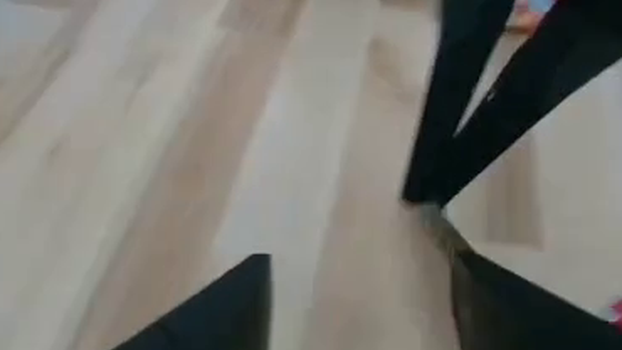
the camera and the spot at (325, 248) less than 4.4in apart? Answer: No
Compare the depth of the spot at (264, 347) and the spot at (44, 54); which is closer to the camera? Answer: spot at (264, 347)
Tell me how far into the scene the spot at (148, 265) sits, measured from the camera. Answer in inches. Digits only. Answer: 8.4
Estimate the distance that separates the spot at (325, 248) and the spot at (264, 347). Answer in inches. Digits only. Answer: 4.8
